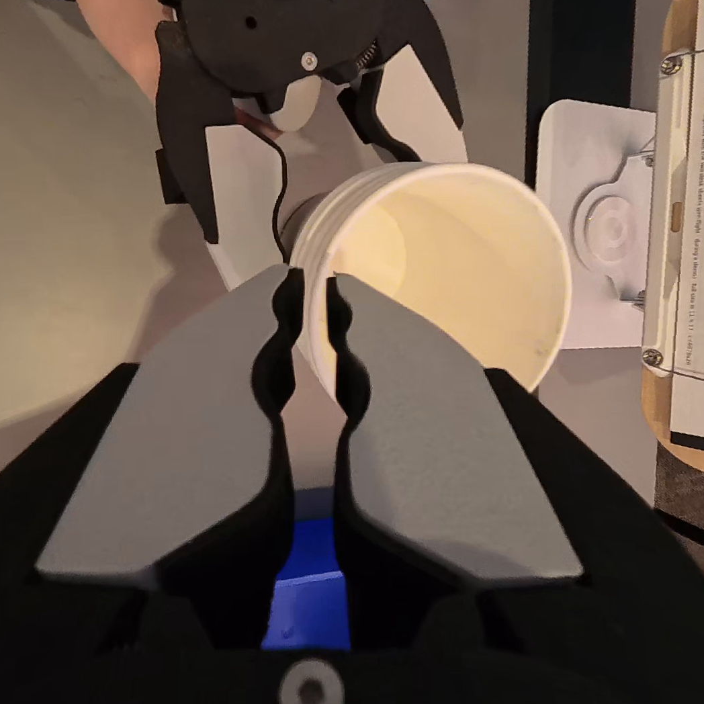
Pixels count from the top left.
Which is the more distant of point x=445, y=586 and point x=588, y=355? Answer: point x=588, y=355
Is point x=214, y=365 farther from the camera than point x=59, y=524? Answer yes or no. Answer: yes
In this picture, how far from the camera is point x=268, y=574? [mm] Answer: 77
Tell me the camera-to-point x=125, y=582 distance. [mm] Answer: 62
